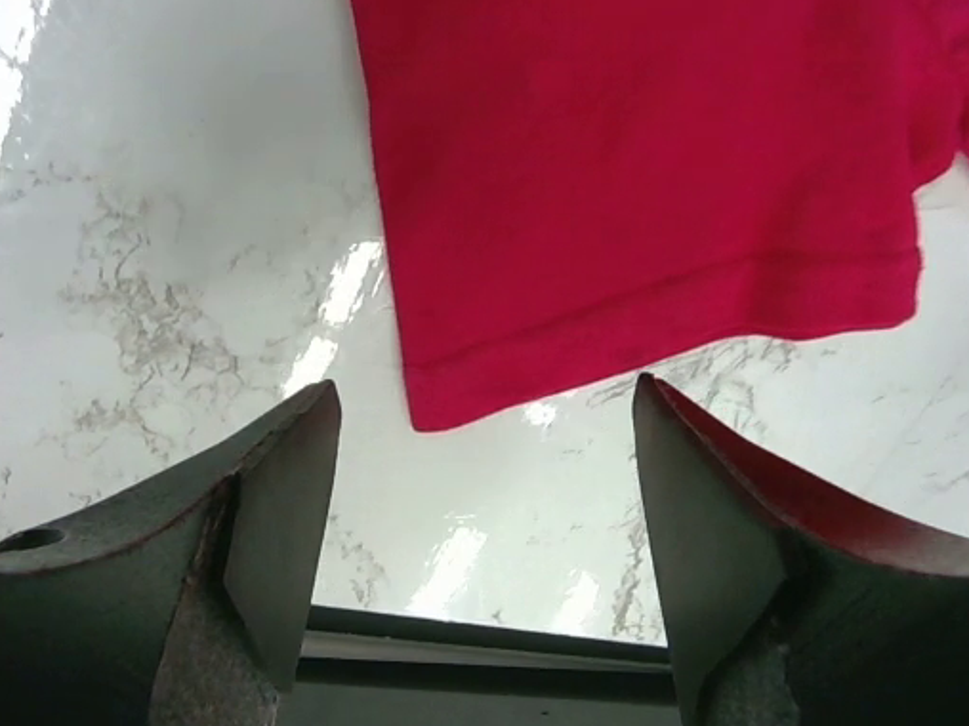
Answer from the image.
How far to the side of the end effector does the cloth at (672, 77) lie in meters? 0.047 meters to the right, approximately.
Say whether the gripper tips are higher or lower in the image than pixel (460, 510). The gripper tips are higher in the image.
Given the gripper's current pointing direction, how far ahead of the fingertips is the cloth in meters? 0.079 meters ahead.
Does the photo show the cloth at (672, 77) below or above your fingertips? The cloth at (672, 77) appears above the fingertips in the photo.
